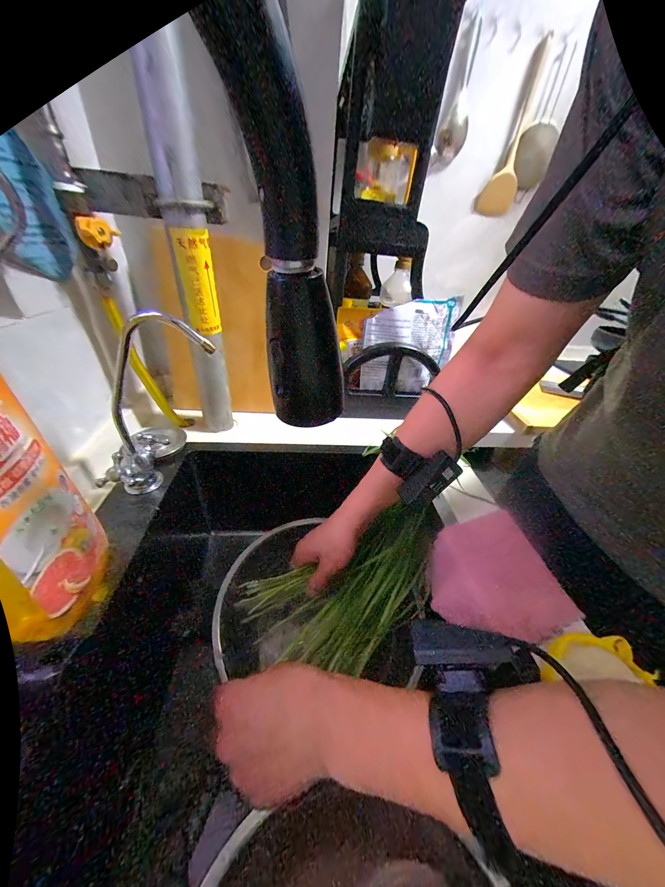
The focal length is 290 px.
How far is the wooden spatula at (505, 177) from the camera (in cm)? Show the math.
Opposite edges: (553, 34), (480, 216)
Real span ≈ 50.1 cm
Span in the image = √((553 − 480)² + (216 − 34)²) = 196 px
Depth = focal length × real span ÷ span in the image = 290 × 50.1 ÷ 196 = 74.1 cm
